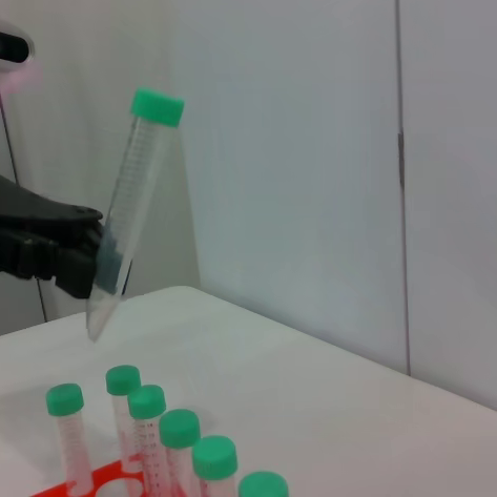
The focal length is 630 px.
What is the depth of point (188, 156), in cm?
89.5
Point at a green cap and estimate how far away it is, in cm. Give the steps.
Pixel: (213, 455)
Edge pixels: (192, 458), (236, 458)
Size in pixels = 236 − 192 = 44 px
Actual size ≈ 2.1 cm
Distance = focal length × actual size / size in pixels = 630 × 2.1 / 44 = 30.1 cm
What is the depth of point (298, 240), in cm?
72.5
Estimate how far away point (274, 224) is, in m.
0.759
